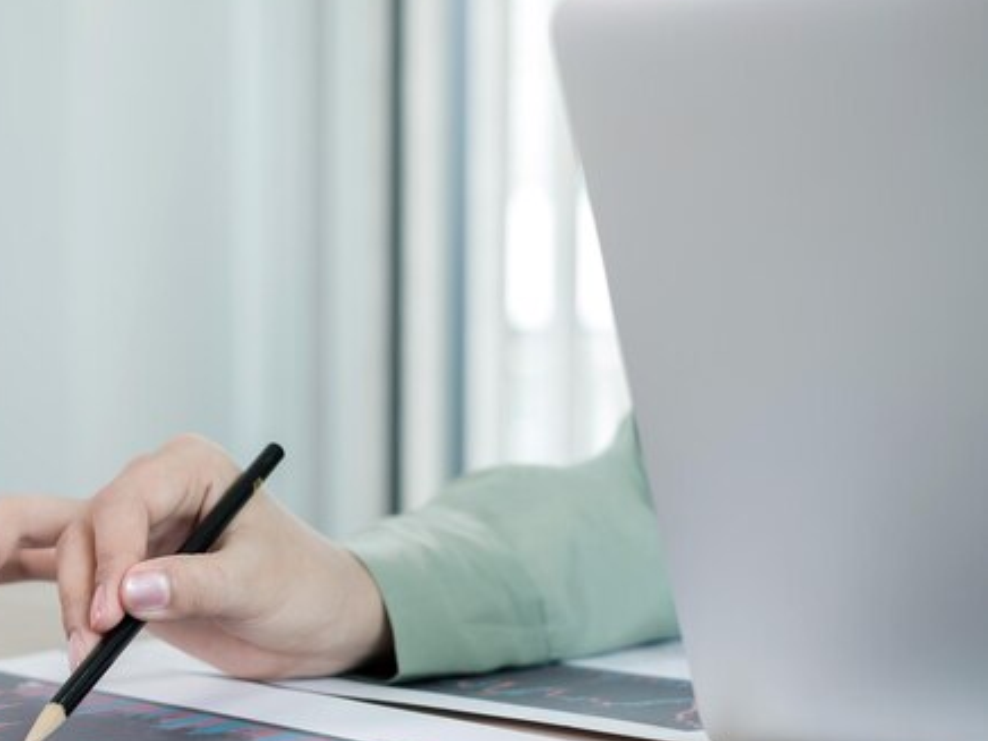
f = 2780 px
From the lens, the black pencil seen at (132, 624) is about 98 cm away.
